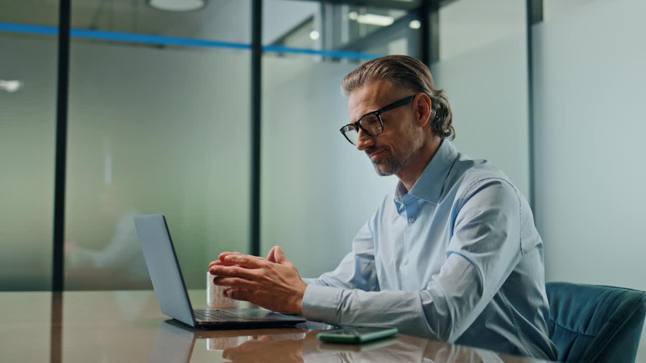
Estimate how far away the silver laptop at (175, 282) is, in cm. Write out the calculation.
Edges: (135, 217), (284, 327)
Physical size across the view ≈ 38.5 cm
Apparent size = √((284 − 135)² + (327 − 217)²) = 185 px
Focal length ≈ 630 px
Depth = focal length × physical size ÷ apparent size = 630 × 38.5 ÷ 185 = 131.1 cm
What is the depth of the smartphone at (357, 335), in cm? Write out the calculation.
Edges: (317, 335), (395, 335)
Physical size across the view ≈ 12.9 cm
Apparent size = 395 − 317 = 78 px
Depth = focal length × physical size ÷ apparent size = 630 × 12.9 ÷ 78 = 104.2 cm
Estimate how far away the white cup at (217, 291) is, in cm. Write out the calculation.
Edges: (206, 273), (240, 305)
Physical size across the view ≈ 11.3 cm
Apparent size = √((240 − 206)² + (305 − 273)²) = 47 px
Depth = focal length × physical size ÷ apparent size = 630 × 11.3 ÷ 47 = 151.5 cm
